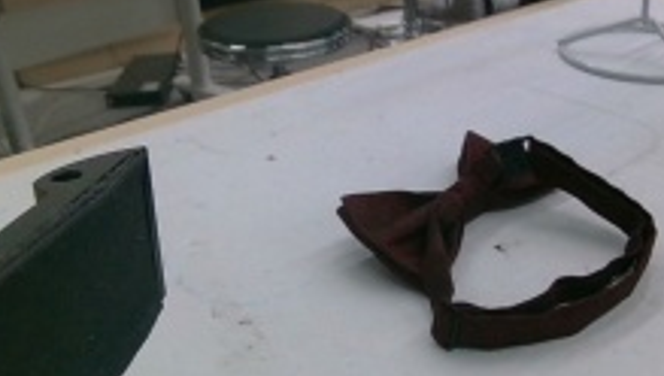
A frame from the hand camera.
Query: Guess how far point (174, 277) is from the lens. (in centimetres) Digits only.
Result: 30.1
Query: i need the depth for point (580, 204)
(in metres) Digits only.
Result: 0.319
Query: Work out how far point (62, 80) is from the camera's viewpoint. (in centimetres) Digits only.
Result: 253.9
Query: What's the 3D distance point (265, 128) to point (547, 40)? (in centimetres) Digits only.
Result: 27.2
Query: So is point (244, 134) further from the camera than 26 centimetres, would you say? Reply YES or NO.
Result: YES.
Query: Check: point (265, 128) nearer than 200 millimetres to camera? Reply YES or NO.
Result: NO.
